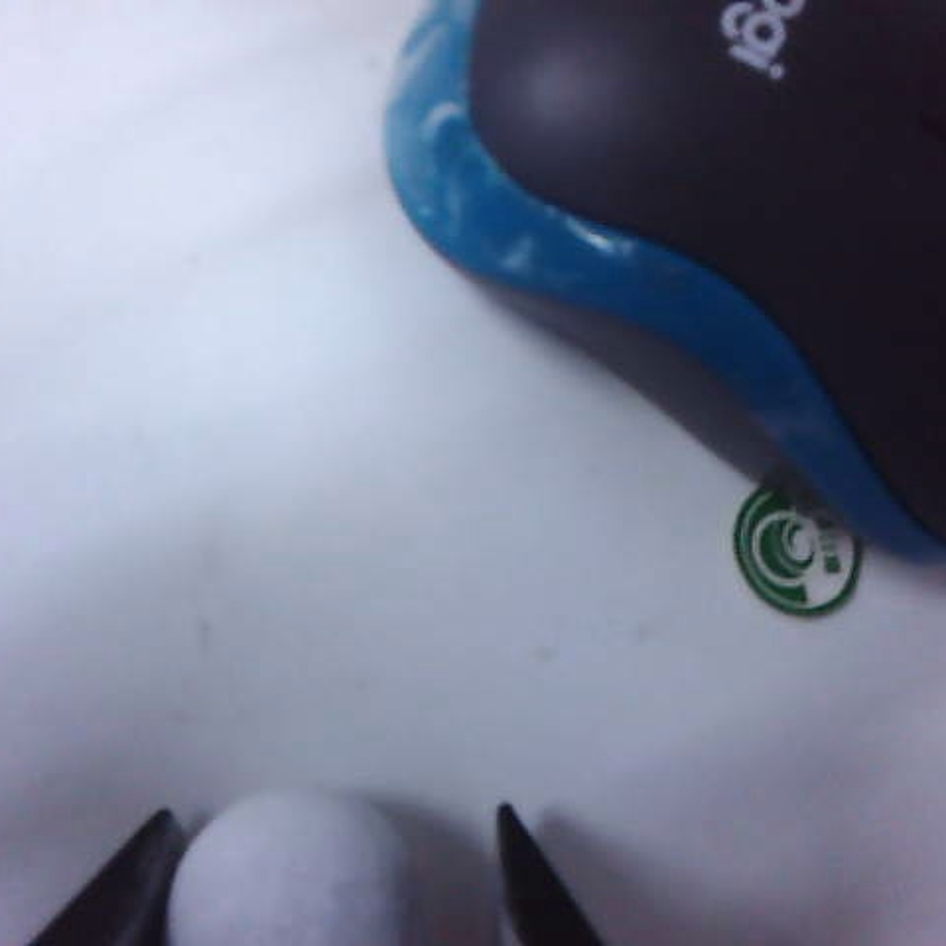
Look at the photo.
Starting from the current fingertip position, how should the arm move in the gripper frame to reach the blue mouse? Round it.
About 4 cm right, 6 cm up and 2 cm forward.
